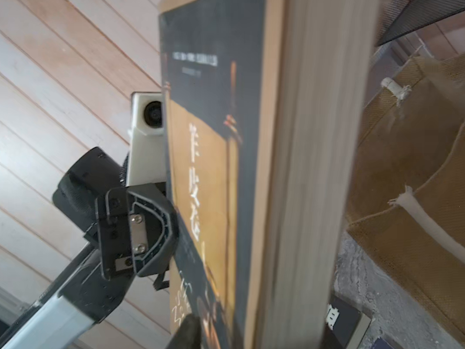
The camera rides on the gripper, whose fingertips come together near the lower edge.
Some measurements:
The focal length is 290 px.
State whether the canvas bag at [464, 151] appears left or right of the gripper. Right
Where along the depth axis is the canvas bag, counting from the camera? 287 millimetres
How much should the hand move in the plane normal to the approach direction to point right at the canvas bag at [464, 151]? Right 203 millimetres and down 30 millimetres
